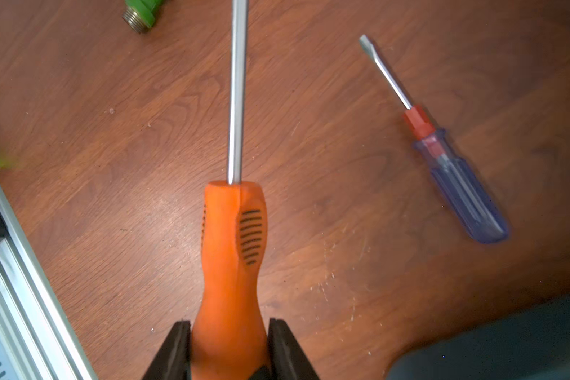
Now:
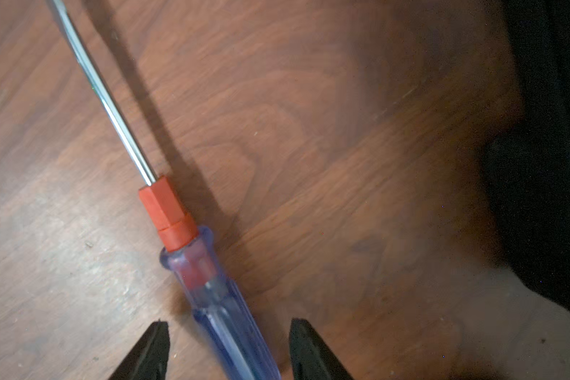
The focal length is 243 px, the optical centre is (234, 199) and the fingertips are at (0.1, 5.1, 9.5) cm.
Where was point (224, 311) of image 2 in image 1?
[453, 170]
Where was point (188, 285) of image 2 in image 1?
[432, 154]
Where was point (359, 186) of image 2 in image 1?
[536, 112]
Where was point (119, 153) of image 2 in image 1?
[385, 99]
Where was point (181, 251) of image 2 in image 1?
[426, 138]
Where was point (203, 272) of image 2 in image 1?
[439, 149]
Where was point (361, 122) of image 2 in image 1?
[534, 76]
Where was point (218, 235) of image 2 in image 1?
[445, 134]
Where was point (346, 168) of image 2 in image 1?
[525, 102]
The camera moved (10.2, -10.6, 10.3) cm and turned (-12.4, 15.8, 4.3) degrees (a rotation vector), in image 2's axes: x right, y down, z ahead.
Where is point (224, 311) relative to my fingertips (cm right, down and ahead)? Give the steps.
Match in image 1: (453, 170)
Lens distortion: small
With the camera's turn undone = (453, 170) rotated by (12.4, -15.8, -4.3) degrees = (357, 112)
Parallax in y = 112 - 311 = -199 px
Pixels from centre = 112 - 199 = -87 px
Depth = (focal length · move down - pixels from centre · move ahead) / parallax = (243 · (-10.6) - (-87) · 10.3) / (-199) = (-2575.8 - (-896.1)) / (-199) = -1679.7 / (-199) = 8.4 cm
Right of the camera ≈ -0.3 cm
Down from the camera ≈ 3.6 cm
Offset = (right, down, depth) - fingertips = (-0.3, 3.6, 8.4) - (0.1, 5.1, 9.5) = (-0.4, -1.5, -1.1) cm
Between the fingers? maybe
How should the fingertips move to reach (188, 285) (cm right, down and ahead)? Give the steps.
Match in image 1: (432, 154)
Lens distortion: small
With the camera's turn undone = (432, 154) rotated by (12.4, -15.8, -4.3) degrees = (342, 97)
Parallax in y = 97 - 285 = -188 px
Pixels from centre = 97 - 199 = -102 px
Depth = (focal length · move down - pixels from centre · move ahead) / parallax = (243 · (-10.6) - (-102) · 10.3) / (-188) = (-2575.8 - (-1050.6)) / (-188) = -1525.2 / (-188) = 8.1 cm
Right of the camera ≈ -1.5 cm
Down from the camera ≈ 2.7 cm
Offset = (right, down, depth) - fingertips = (-1.5, 2.7, 8.1) - (0.1, 5.1, 9.5) = (-1.6, -2.4, -1.4) cm
Between the fingers? no
